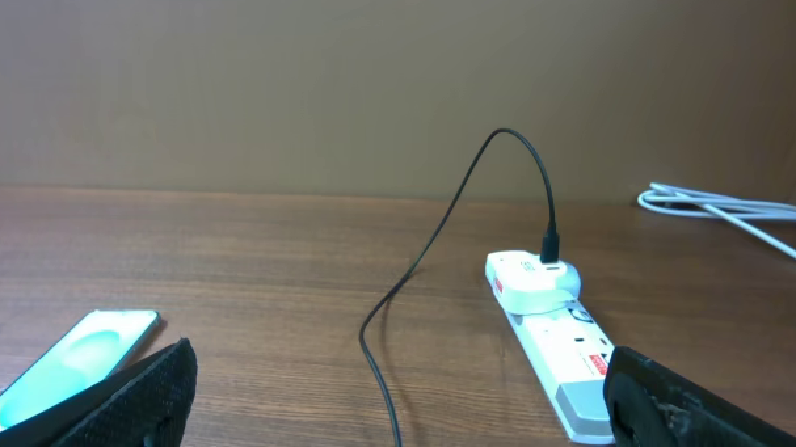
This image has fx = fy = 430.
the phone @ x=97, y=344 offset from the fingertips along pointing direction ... 19.6 centimetres.
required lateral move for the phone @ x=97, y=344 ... Left.
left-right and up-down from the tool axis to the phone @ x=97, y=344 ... Left by 25.1 centimetres, down by 17.3 centimetres.
